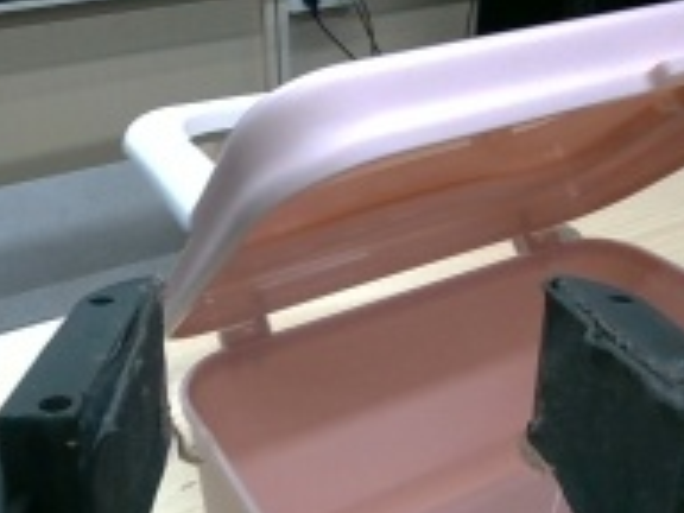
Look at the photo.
Estimate depth: pixel (x=653, y=504). I need it in cm. 7.7
Along the viewing direction, how far away is pixel (x=447, y=493), in cm? 39.3
Is pixel (x=19, y=58) in excess of 210 cm from the lens? (yes/no) No.
What's the depth to pixel (x=268, y=201), in cm? 16.3
What's the spatial distance between pixel (x=682, y=44) and pixel (x=122, y=415), in cm? 16.1
What distance separates pixel (x=682, y=44) from the camera, in cm? 18.5
What's the length of the vector from pixel (x=443, y=16) to pixel (x=19, y=58), in cm? 96.5
